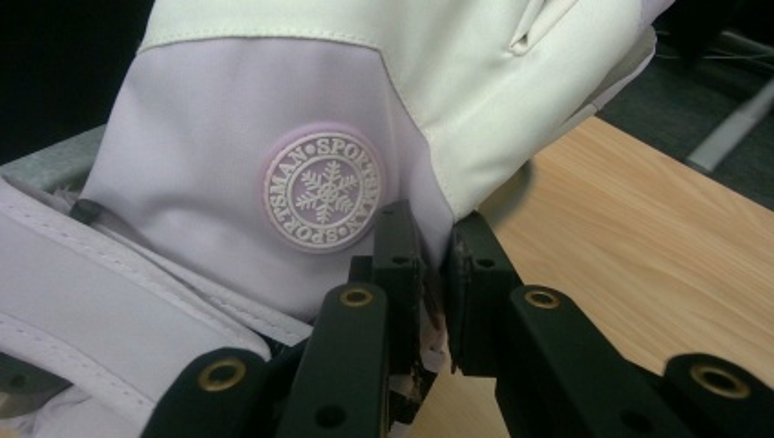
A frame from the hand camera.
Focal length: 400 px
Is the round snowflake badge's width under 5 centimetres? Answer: yes
